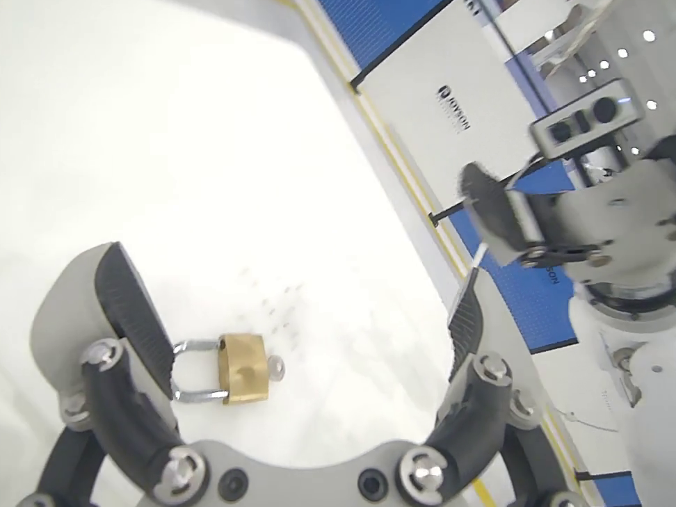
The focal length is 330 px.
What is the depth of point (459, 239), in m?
3.19
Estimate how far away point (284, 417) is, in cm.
24.7
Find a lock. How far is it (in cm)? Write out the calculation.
Pixel: (243, 367)
Endpoints: (226, 334), (229, 404)
Apparent size = √((229 − 226)² + (404 − 334)²) = 70 px
Actual size ≈ 4.4 cm
Distance from the camera = focal length × actual size / apparent size = 330 × 4.4 / 70 = 20.7 cm
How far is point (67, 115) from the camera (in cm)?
20.6
